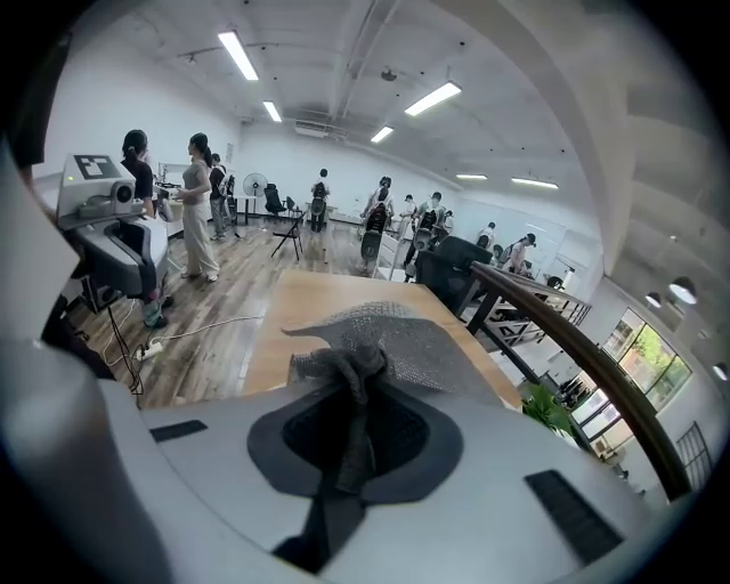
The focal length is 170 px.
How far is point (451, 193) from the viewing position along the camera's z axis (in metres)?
5.42

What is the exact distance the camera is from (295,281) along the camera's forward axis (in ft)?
2.35

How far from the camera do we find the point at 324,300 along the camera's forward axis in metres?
0.65

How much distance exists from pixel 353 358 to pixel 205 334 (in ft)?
5.53

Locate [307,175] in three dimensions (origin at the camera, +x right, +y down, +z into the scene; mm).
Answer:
(-1723, -3481, 4479)

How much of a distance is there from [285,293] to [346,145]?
571.4 cm

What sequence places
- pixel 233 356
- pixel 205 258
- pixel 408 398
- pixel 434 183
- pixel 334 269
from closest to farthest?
pixel 408 398
pixel 233 356
pixel 205 258
pixel 334 269
pixel 434 183

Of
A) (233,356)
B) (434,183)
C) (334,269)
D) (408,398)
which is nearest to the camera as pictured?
(408,398)

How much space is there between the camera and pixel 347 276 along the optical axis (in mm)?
863

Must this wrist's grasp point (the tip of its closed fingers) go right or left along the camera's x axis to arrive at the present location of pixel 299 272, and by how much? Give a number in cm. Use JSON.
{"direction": "left", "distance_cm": 30.4}

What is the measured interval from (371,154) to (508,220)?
14.915 ft

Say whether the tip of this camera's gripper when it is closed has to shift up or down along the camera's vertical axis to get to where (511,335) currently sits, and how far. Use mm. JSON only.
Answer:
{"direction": "down", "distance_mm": 431}

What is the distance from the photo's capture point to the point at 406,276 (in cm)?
153.8

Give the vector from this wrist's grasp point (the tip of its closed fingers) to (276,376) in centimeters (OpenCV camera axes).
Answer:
(-19.9, 14.7, 24.7)

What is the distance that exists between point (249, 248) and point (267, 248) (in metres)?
0.33

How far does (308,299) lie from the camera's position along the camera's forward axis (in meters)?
0.63

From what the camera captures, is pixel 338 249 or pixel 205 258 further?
pixel 338 249

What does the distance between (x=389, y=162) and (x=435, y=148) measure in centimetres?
154.1

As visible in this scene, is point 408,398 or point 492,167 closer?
point 408,398

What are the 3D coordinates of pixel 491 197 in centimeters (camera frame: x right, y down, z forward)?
(393.7, -291.6, 431.5)

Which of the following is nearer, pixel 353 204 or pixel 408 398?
pixel 408 398

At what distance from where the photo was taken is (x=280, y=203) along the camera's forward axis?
4473mm

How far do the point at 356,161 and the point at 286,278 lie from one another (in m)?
5.49

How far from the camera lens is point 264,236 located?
3.34 m

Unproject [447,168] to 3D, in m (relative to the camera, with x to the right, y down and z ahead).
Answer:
(2.865, -4.262, 4.918)

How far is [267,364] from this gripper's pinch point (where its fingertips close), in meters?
0.37

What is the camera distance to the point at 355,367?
96 millimetres
